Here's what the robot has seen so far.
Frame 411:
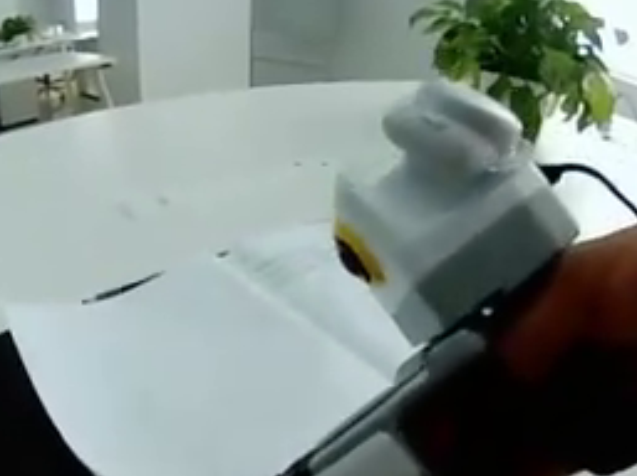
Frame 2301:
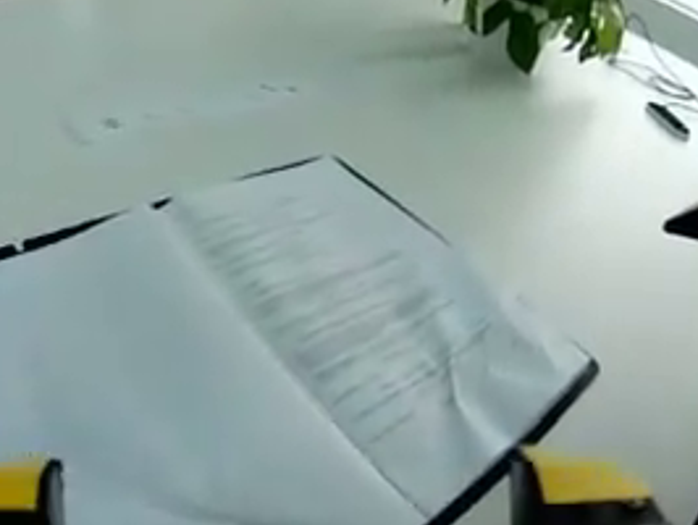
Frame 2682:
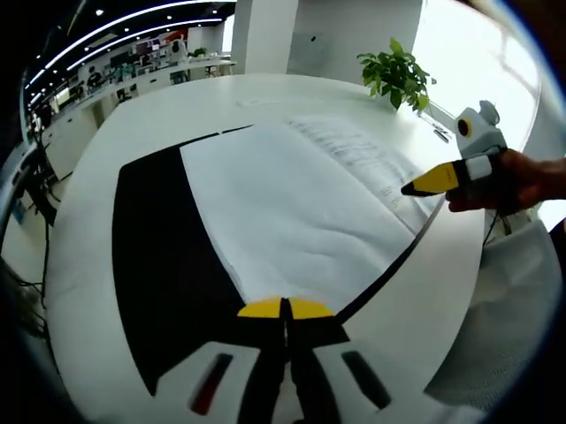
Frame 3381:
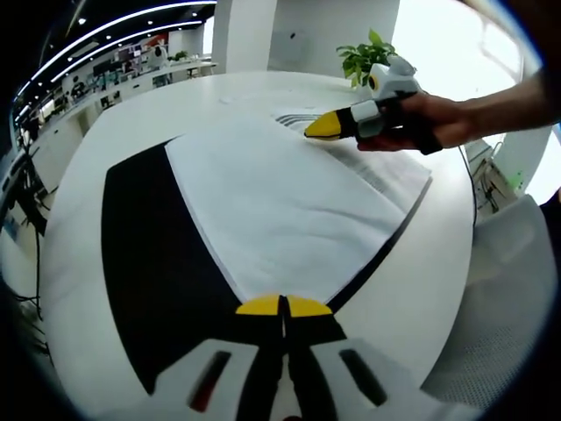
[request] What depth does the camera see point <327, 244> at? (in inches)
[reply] 5.9 inches
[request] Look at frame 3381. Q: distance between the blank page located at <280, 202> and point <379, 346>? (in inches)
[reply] 6.2 inches
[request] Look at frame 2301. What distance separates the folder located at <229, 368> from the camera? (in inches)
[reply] 12.3 inches
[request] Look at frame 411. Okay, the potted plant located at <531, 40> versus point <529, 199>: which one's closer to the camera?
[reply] point <529, 199>
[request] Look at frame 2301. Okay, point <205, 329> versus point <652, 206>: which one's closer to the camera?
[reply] point <205, 329>
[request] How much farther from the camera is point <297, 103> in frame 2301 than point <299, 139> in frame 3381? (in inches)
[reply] 14.0 inches
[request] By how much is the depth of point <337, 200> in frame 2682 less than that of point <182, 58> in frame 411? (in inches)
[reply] 102.2 inches
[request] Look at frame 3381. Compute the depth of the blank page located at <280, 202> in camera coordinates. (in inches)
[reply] 6.9 inches
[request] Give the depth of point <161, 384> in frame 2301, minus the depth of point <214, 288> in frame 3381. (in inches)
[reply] 6.8 inches
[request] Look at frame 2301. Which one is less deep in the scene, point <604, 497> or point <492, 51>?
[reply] point <604, 497>
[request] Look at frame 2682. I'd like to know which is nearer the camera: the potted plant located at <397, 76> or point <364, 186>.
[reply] point <364, 186>
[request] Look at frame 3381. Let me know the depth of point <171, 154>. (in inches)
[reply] 8.6 inches
